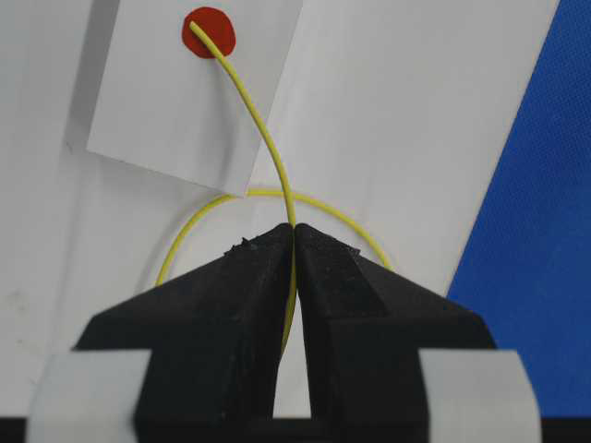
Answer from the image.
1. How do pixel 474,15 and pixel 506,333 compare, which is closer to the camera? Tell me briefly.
Pixel 474,15 is closer to the camera.
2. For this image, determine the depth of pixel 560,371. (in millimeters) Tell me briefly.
About 253 millimetres.
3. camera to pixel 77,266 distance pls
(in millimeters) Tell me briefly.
I'd estimate 218 millimetres.
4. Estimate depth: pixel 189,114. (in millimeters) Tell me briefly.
I'd estimate 188 millimetres.
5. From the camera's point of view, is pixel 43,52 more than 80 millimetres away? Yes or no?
yes
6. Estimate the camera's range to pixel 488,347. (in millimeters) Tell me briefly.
Its depth is about 72 millimetres.
